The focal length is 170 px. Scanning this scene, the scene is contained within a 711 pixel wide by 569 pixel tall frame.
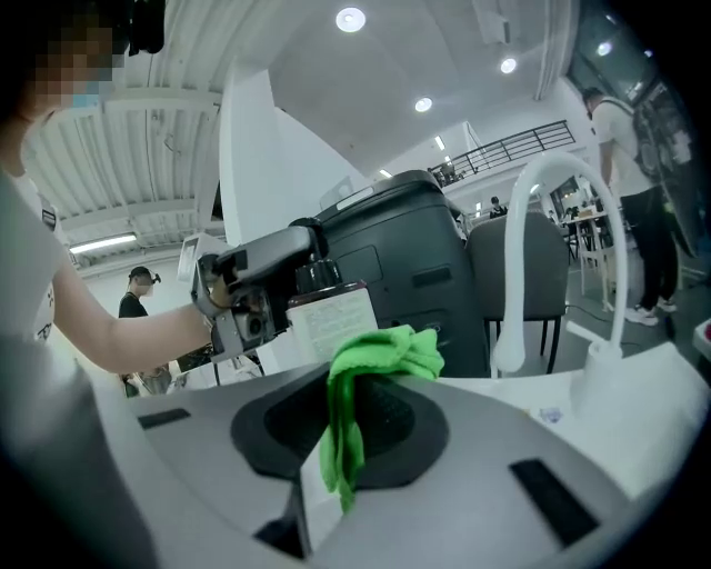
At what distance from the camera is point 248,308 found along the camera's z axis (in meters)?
0.167

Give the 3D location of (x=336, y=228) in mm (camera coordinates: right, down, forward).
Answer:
(-40, -203, 597)

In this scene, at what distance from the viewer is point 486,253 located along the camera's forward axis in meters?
0.511

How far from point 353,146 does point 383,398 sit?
5689 mm

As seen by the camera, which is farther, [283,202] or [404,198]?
[283,202]

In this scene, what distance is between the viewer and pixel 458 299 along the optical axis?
45.3cm

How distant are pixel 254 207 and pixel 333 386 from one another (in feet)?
1.941

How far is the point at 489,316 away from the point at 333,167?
109.11 inches

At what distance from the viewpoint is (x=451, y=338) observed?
46.6 cm

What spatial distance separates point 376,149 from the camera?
429.1 centimetres

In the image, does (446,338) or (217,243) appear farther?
(446,338)

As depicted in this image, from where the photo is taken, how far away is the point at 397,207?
19.25 inches

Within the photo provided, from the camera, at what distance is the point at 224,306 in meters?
0.149

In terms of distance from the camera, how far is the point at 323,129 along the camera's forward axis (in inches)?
129.67

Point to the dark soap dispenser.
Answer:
[326,323]

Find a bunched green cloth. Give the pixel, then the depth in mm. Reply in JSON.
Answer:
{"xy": [379, 356], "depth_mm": 85}

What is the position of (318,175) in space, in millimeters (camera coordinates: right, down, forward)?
(-390, -1480, 2035)

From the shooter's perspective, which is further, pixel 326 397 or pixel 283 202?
pixel 283 202

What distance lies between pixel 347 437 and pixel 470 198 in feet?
18.325
